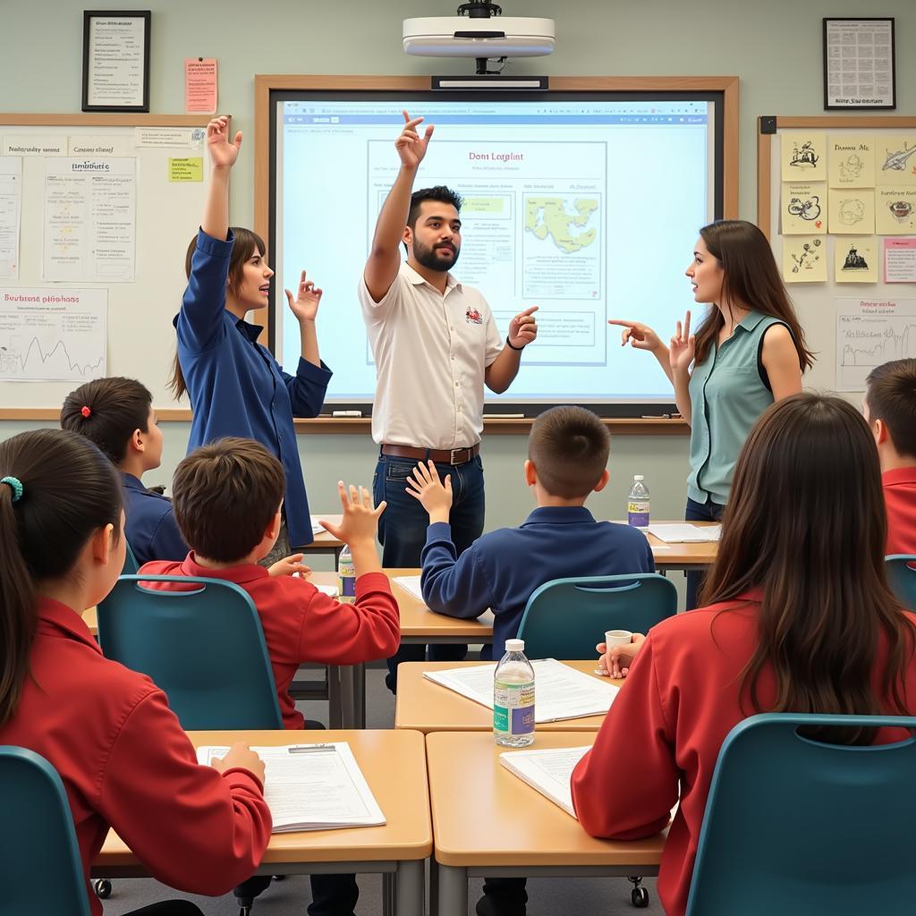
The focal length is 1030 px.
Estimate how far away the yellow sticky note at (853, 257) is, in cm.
468.4
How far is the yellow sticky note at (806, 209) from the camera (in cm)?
466.0
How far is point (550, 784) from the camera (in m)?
1.485
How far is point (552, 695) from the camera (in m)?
1.859
